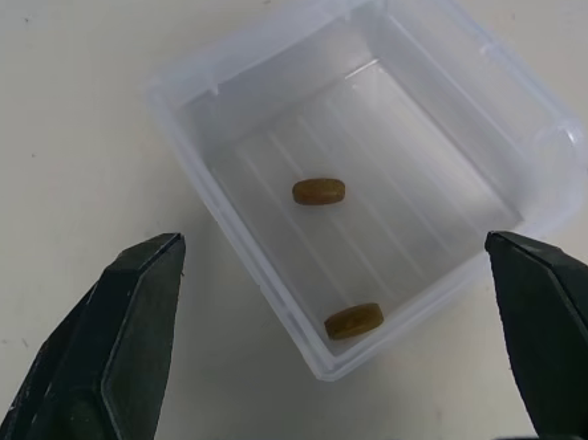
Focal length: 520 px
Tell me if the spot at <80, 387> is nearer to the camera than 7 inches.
Yep.
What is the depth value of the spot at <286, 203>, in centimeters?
It's about 17.6 centimeters away.
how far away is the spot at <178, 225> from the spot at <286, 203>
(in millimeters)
~36 millimeters
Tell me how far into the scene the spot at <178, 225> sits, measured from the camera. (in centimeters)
Around 17.4 centimeters.
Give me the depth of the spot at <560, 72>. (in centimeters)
18.0 centimeters, roughly.
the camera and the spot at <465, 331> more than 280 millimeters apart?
Nope.
